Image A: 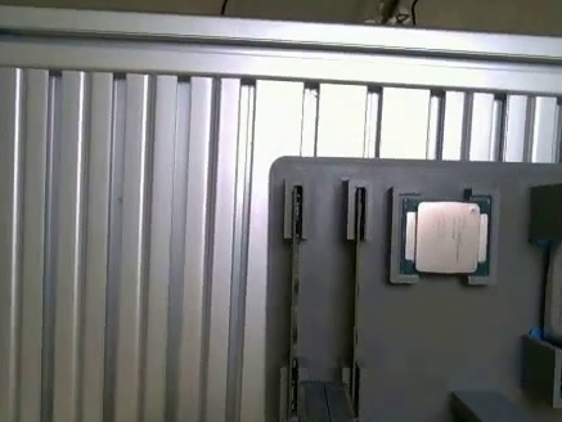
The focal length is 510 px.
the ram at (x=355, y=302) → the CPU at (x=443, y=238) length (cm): 6
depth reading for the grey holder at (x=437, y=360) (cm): 31
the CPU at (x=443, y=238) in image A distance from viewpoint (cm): 30
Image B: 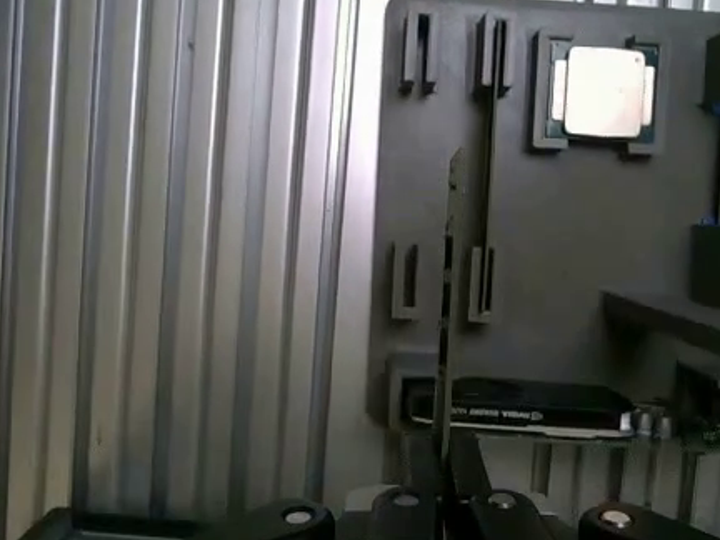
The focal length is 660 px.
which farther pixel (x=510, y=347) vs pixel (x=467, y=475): pixel (x=510, y=347)
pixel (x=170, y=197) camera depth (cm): 33
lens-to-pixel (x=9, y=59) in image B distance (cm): 33
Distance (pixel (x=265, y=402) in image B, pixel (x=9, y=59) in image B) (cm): 21
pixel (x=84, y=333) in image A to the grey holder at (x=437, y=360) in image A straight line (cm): 22
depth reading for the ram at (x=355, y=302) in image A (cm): 31
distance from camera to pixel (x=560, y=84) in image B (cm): 31
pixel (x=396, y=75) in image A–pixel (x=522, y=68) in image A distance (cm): 8
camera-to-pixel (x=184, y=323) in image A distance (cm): 32
